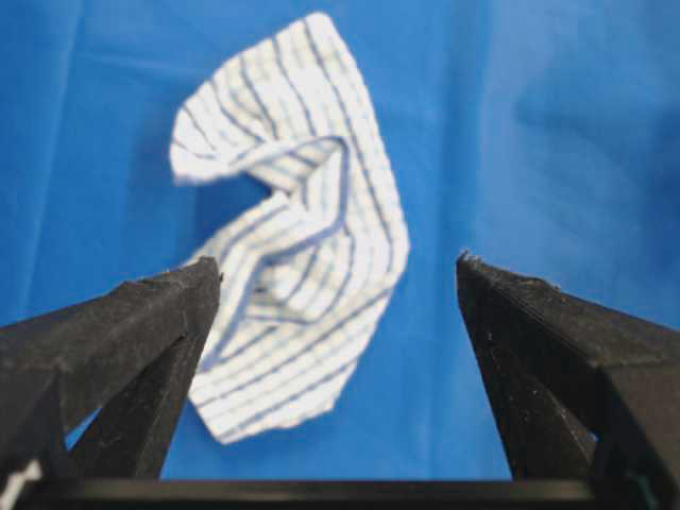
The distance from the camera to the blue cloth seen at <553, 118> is 53.2 centimetres.
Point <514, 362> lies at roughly 13.7 centimetres from the camera.
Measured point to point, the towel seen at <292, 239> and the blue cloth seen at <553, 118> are 23.5 centimetres apart.
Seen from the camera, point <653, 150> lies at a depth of 53.6 centimetres.
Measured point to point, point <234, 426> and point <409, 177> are 21.9 centimetres apart.
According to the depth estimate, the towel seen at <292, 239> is 45.8 centimetres from the camera.
